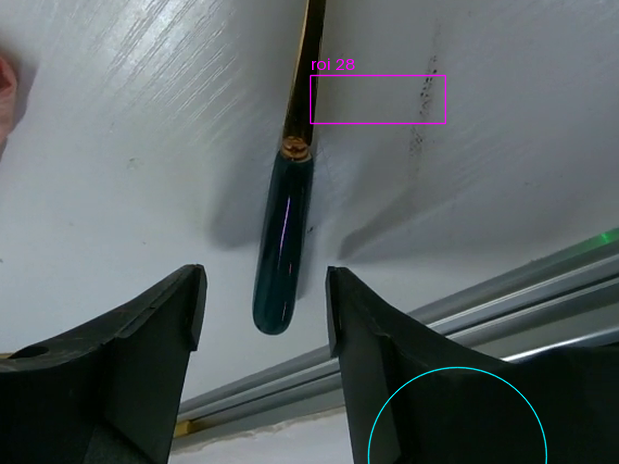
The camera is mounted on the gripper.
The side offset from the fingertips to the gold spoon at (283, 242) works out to 0.6 cm right.
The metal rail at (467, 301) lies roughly 8.1 cm from the fingertips.
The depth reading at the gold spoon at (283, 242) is 14.0 cm.
